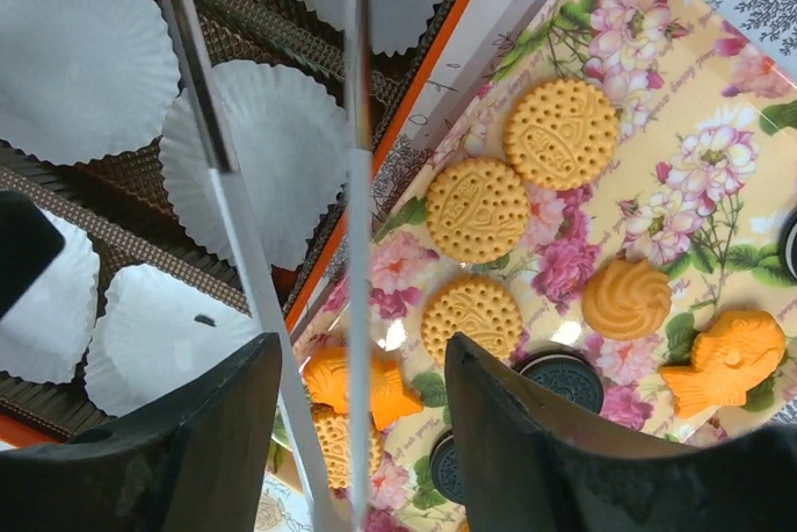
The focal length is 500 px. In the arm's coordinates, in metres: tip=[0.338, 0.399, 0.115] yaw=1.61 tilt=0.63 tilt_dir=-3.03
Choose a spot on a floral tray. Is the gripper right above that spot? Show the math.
Floral tray: pixel (732, 149)
Spot straight below the gripper: (373, 265)
Error right in the picture ≈ 0.164 m
Error up in the picture ≈ 0.056 m
Picture right, in the arm's axes = (cos(yaw), sin(yaw)) = (cos(1.61), sin(1.61)) = (-0.039, 0.999)
Picture up, in the arm's axes = (-sin(yaw), cos(yaw)) = (-0.999, -0.039)
Move = error right × picture right + error up × picture up = 0.164 × (-0.039, 0.999) + 0.056 × (-0.999, -0.039) = (-0.062, 0.162) m
New position = tip + move = (0.338, 0.399) + (-0.062, 0.162) = (0.276, 0.561) m
Distance to move = √((-0.062)² + 0.162²) = 0.173 m
Lined up (within 0.02 m)? 0.173 ≥ 0.02, so no
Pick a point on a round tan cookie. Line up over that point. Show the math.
Round tan cookie: pixel (562, 126)
Spot straight below the gripper: (373, 265)
Error right in the picture ≈ 0.083 m
Error up in the picture ≈ 0.065 m
Picture right, in the arm's axes = (cos(yaw), sin(yaw)) = (cos(1.61), sin(1.61)) = (-0.039, 0.999)
Picture up, in the arm's axes = (-sin(yaw), cos(yaw)) = (-0.999, -0.039)
Move = error right × picture right + error up × picture up = 0.083 × (-0.039, 0.999) + 0.065 × (-0.999, -0.039) = (-0.068, 0.080) m
New position = tip + move = (0.338, 0.399) + (-0.068, 0.080) = (0.270, 0.479) m
Distance to move = √((-0.068)² + 0.080²) = 0.105 m
Lined up before moving (within 0.02 m)? 0.105 ≥ 0.02, so no
